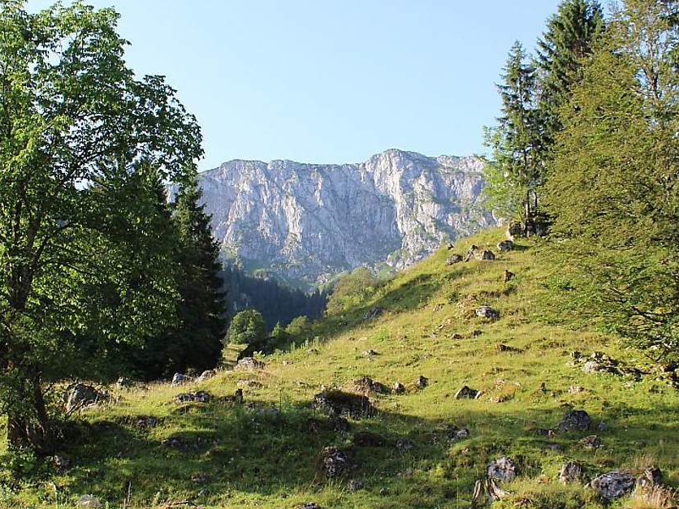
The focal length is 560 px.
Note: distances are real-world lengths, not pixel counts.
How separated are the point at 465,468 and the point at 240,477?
5.58 meters

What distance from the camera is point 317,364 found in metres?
29.0

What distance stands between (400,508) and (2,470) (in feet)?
34.2

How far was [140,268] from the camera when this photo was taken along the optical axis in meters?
16.1

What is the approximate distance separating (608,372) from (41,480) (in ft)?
61.3

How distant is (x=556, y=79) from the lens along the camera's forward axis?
44.0 m

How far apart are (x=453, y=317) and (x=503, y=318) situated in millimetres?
3047

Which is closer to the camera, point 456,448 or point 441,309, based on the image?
point 456,448

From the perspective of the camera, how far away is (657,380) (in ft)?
63.9

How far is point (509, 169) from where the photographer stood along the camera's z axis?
4449 centimetres

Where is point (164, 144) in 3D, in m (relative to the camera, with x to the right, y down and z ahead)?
(-4.94, -3.10, 15.93)

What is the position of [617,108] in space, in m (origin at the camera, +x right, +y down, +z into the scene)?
(10.48, -5.50, 20.94)

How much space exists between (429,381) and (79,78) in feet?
53.9

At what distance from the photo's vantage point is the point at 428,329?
3190cm

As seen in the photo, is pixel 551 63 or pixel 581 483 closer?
pixel 581 483

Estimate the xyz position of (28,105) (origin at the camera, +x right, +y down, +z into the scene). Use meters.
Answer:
(-7.92, -3.81, 14.41)

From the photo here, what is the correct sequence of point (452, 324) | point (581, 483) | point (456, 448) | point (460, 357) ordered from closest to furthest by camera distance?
1. point (581, 483)
2. point (456, 448)
3. point (460, 357)
4. point (452, 324)

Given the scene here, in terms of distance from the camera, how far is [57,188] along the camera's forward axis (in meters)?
14.8

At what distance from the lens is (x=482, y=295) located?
34.8m

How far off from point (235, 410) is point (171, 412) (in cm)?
206

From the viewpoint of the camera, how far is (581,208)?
20791mm

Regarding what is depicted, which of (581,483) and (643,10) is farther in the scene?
(643,10)

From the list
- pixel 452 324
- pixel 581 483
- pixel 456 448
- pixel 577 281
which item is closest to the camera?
pixel 581 483
